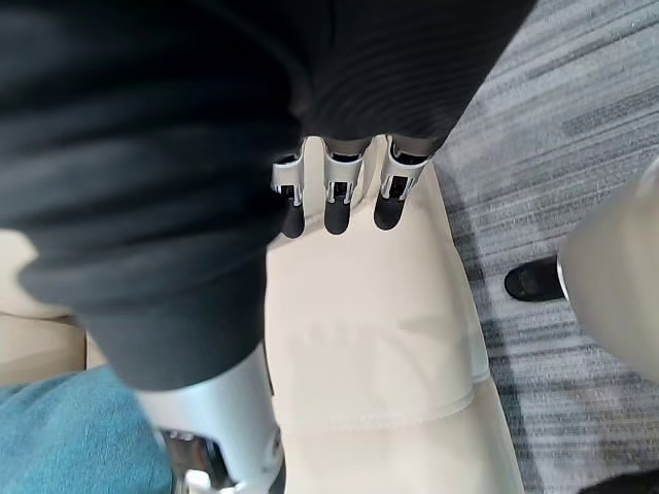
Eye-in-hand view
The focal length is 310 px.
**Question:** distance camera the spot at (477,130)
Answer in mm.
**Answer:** about 607 millimeters

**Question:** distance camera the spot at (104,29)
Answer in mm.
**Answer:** about 38 millimeters

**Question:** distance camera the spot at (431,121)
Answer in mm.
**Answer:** about 83 millimeters

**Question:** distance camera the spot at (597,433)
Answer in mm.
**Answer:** about 466 millimeters

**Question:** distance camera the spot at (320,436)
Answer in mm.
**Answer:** about 248 millimeters

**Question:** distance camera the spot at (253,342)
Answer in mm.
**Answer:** about 66 millimeters

